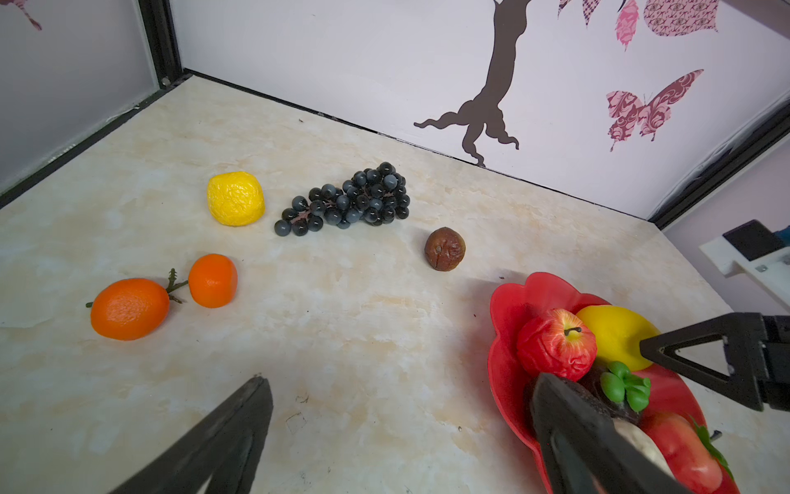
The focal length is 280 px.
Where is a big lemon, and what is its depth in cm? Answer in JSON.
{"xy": [618, 326], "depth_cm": 29.8}
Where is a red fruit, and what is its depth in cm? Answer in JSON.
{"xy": [555, 342], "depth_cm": 26.9}
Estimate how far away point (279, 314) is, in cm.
26.3
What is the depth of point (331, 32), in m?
0.474
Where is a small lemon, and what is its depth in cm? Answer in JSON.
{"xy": [237, 206], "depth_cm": 28.4}
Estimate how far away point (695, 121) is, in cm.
61.8
